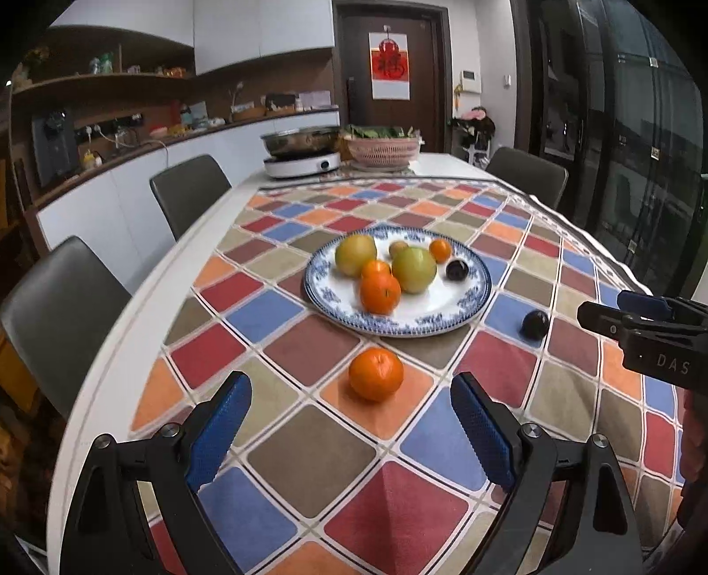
Answer this for the image: the loose orange near (x=376, y=374) closer to the camera than the loose dark plum near (x=536, y=324)? Return JSON.
=> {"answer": true}
Answer this for the image: the steel pot near (x=301, y=141) closer to the camera than the green apple near (x=414, y=270)? Return JSON.
=> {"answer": false}
Answer this for the image: the blue-and-white plate near (x=469, y=305) closer to the camera than point (x=209, y=266)? Return JSON.
=> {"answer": true}
Answer this for the image: point (x=450, y=211) closer to the camera than point (x=178, y=316)? Return JSON.
=> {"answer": false}
